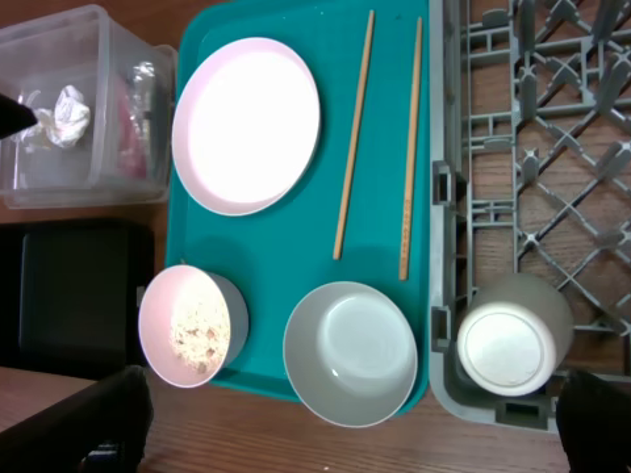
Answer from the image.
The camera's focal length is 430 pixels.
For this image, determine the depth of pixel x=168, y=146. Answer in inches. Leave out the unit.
20.1
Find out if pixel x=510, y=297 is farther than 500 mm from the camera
no
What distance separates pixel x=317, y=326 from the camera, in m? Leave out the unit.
0.396
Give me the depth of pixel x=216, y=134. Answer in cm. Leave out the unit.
48.0
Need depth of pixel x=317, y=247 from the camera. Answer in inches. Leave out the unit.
16.5
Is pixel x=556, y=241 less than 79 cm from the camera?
yes
